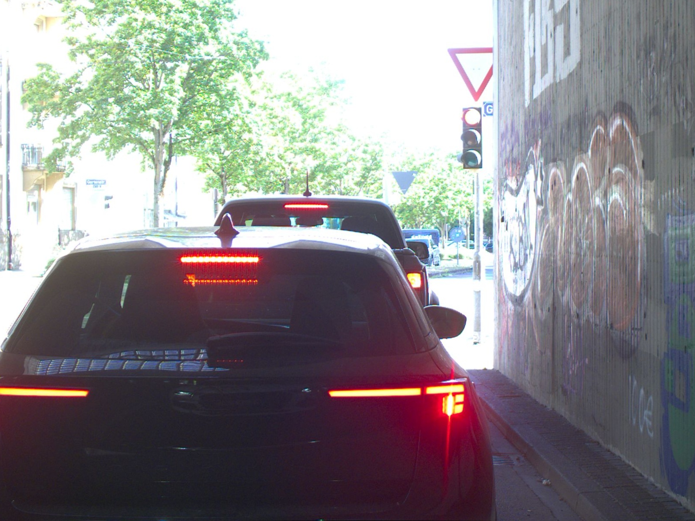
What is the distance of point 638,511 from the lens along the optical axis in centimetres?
782

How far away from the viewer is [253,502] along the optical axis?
428 cm

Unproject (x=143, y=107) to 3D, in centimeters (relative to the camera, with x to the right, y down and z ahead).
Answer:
(-746, -558, 5463)

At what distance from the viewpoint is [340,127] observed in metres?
77.8

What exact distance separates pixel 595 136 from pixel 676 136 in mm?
2493

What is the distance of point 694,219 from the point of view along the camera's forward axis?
302 inches

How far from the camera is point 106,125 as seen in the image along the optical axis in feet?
187

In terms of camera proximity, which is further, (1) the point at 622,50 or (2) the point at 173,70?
(2) the point at 173,70

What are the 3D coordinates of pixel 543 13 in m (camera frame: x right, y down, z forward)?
(1.73, -2.17, 13.10)

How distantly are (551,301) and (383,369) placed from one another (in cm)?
844

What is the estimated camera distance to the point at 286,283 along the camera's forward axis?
476cm

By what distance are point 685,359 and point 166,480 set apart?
425 cm

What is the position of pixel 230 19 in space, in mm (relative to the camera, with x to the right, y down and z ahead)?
(-4377, -8958, 55783)

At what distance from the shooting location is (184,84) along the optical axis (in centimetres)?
5518

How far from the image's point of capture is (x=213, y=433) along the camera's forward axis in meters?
4.25

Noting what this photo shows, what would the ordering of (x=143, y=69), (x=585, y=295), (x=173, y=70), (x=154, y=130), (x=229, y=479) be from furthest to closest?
(x=154, y=130) → (x=173, y=70) → (x=143, y=69) → (x=585, y=295) → (x=229, y=479)

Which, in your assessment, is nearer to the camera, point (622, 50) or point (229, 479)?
point (229, 479)

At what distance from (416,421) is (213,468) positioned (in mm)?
616

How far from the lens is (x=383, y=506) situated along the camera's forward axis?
4.35 m

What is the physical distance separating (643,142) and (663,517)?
7.93 ft

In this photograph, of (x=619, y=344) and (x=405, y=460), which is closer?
(x=405, y=460)

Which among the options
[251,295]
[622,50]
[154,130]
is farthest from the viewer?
[154,130]

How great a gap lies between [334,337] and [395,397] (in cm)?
26
